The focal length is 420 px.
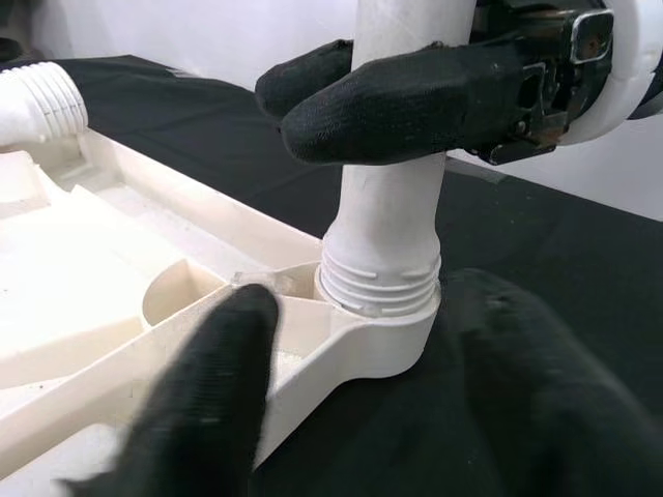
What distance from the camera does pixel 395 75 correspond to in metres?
0.09

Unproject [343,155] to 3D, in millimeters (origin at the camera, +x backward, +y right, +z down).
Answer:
(-98, 1, -21)

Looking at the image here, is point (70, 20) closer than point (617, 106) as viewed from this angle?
No

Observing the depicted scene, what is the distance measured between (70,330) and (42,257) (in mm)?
71

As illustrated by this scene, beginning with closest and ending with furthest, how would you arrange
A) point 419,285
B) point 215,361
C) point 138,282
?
point 215,361
point 419,285
point 138,282

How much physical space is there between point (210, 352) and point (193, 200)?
212 mm

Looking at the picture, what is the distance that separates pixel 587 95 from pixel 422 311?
0.10 meters

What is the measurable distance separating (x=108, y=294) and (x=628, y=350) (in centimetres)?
26.1

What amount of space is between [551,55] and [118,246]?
219mm

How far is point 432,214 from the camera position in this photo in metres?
0.16

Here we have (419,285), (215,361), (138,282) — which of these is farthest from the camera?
(138,282)

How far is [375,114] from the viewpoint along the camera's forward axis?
9.2cm

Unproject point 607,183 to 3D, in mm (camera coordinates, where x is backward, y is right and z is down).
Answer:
(-362, 230, -54)

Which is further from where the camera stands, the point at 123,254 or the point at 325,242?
the point at 123,254

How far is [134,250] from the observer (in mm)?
225

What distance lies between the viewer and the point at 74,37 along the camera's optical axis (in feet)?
2.71

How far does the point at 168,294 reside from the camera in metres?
0.19

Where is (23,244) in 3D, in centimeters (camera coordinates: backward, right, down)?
(-22.9, -17.3, -0.1)

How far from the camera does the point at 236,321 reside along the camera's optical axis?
7.8 cm

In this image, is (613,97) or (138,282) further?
(138,282)

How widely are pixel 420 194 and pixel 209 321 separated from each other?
0.09 metres

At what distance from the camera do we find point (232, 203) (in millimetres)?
240

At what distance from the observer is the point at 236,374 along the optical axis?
0.228 feet
